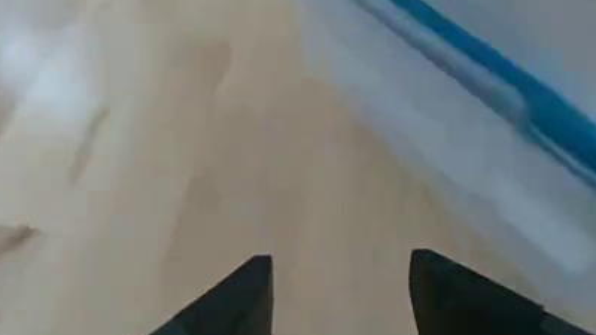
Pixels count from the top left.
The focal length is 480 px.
How much distance separates the camera from the spot at (406, 125)? Reply in plain English.
The camera is 18.9 centimeters from the spot at (406, 125).
Compared with the spot at (52, 122), is the spot at (499, 252) closer to the camera? (Y/N)
Y
Tell me if the spot at (36, 317) is nearer to the camera than 10 centimeters. (Y/N)
N
Who's closer to the camera, the spot at (365, 9) or the spot at (541, 319)? Reply in plain English.
The spot at (541, 319).
From where this photo was taken, how far away is the spot at (128, 200)? Reply in plain English.
I'd say 17.9 centimeters.
What's the spatial distance between the spot at (406, 125) and the spot at (52, 122)? Reply in plain English.
It's about 15.0 centimeters.
Not the pixel distance, the real one: how far is the spot at (365, 9) from the spot at (541, 319)? Reply in plain English.
Best guess: 19.7 centimeters.
